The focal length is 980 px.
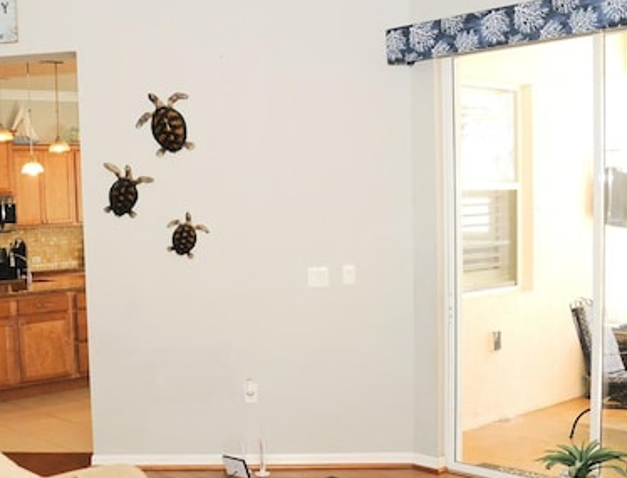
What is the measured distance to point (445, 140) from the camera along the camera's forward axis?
5.53 m

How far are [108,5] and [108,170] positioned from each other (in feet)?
3.05

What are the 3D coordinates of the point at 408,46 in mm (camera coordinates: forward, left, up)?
(5377, -501, 1027)

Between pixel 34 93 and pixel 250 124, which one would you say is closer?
pixel 250 124

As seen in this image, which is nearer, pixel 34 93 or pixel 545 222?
pixel 545 222

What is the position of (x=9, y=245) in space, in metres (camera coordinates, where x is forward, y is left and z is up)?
(10.38, 3.29, -0.07)

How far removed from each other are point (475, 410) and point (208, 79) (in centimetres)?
246

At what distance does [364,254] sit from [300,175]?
22.6 inches

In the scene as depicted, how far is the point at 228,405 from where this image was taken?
565 centimetres

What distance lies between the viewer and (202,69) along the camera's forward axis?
560cm

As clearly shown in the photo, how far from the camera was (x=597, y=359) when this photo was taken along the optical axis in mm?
4959

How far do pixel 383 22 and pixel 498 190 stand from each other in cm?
120

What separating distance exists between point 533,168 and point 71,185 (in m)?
6.27

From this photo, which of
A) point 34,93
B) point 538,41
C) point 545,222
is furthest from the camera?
point 34,93

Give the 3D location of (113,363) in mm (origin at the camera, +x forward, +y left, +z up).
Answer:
(5664, 1179, -729)

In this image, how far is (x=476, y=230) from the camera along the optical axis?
579 centimetres

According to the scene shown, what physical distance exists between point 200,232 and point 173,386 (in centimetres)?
92

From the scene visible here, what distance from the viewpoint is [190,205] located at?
5618mm

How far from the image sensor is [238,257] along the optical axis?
221 inches

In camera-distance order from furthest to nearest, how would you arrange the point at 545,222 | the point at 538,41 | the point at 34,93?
the point at 34,93
the point at 545,222
the point at 538,41

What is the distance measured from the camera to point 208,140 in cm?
561

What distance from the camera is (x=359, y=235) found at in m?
5.60
